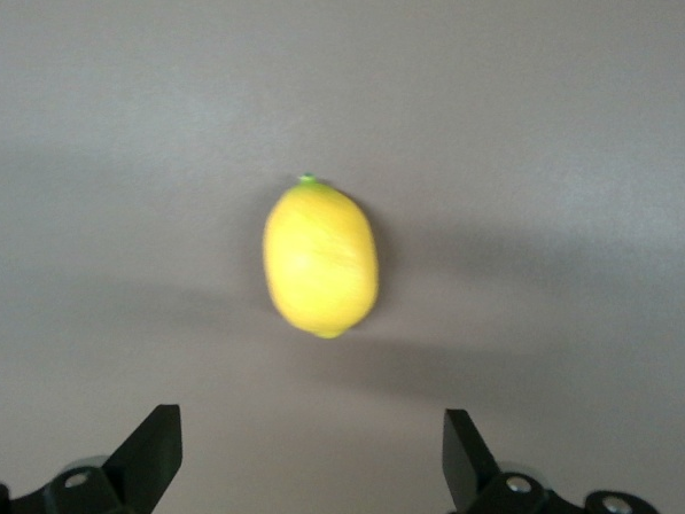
Question: Determine the distance from pixel [327, 52] to pixel [197, 80].
a) 0.047 metres
b) 0.081 metres
Answer: b) 0.081 metres

Question: From where this photo was taken, how far away is pixel [197, 80]?
a) 0.272 metres
b) 0.442 metres
c) 0.717 metres
d) 0.168 metres
Answer: a) 0.272 metres

Question: How far is pixel [382, 21] located from pixel [258, 475]?
a) 0.881 metres
b) 0.185 metres
c) 0.311 metres
d) 0.523 metres
Answer: c) 0.311 metres

Question: Estimate the distance from the camera to pixel [662, 348].
a) 0.287 metres
b) 0.153 metres
Answer: a) 0.287 metres

